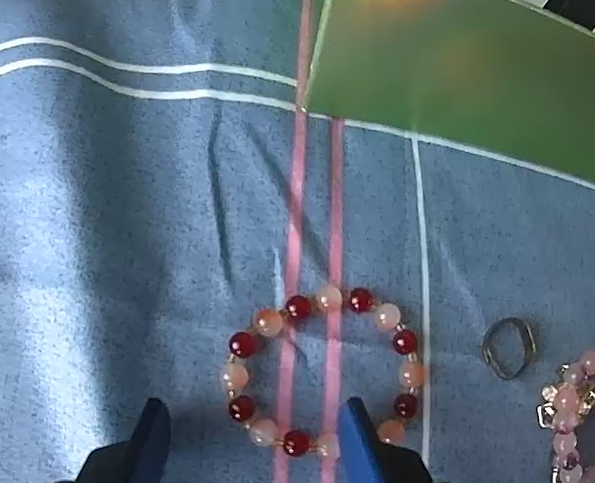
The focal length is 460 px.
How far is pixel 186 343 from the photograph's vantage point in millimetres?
133

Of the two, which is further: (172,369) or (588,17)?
(588,17)

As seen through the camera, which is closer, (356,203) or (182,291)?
(182,291)

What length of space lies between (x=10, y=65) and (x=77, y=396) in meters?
0.146

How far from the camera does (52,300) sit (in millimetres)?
130

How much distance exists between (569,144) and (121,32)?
7.72 inches

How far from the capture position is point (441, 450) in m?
0.130

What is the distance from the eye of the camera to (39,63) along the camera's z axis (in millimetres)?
161

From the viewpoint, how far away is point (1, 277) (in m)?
0.131

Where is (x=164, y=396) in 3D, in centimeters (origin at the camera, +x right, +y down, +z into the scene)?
(-3.9, 4.5, 12.5)

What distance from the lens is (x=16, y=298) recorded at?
0.129m

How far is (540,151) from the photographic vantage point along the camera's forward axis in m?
0.173

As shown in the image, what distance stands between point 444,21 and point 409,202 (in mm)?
67

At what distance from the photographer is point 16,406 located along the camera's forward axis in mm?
117

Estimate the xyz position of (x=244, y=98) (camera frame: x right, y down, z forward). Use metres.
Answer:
(-0.019, -0.055, 0.170)

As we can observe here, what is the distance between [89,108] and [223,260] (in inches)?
3.19

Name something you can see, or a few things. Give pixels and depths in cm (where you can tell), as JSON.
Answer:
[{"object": "blue cloth", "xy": [27, 266], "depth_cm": 13.3}, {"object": "small metal ring", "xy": [508, 347]}, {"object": "green box", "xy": [512, 102], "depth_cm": 14.9}]
